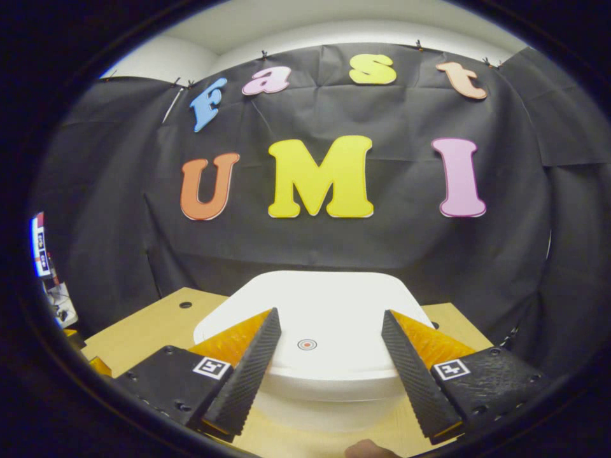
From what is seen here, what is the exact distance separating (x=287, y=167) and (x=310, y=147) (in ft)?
0.365

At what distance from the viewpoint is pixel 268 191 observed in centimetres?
70.6

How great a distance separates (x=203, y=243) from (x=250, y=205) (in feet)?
0.944

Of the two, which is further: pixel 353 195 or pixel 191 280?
pixel 191 280

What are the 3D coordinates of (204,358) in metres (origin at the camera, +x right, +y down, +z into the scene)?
(-0.054, 0.071, 0.072)

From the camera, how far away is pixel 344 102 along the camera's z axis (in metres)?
0.615

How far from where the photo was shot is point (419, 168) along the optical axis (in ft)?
1.818

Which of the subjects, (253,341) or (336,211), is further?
(336,211)

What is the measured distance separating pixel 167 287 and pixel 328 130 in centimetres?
115.1

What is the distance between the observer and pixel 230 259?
2.484 ft

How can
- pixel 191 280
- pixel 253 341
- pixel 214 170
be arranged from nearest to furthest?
pixel 253 341
pixel 214 170
pixel 191 280

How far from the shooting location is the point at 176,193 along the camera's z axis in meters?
0.805

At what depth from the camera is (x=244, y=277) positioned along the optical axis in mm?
754

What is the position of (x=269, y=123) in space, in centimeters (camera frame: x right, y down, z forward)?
(-15.5, -46.4, 68.9)

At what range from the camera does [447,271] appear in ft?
1.841

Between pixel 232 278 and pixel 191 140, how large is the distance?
0.756 m

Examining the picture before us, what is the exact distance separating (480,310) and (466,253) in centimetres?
31.0

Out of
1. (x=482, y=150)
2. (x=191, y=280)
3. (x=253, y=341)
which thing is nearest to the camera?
(x=253, y=341)

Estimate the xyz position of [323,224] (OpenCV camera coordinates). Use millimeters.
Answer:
(59, -15, 669)

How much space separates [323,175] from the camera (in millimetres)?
651

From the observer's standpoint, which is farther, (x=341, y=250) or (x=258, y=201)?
(x=258, y=201)

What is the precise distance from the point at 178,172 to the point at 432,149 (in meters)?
1.065

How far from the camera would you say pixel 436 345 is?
0.080 metres
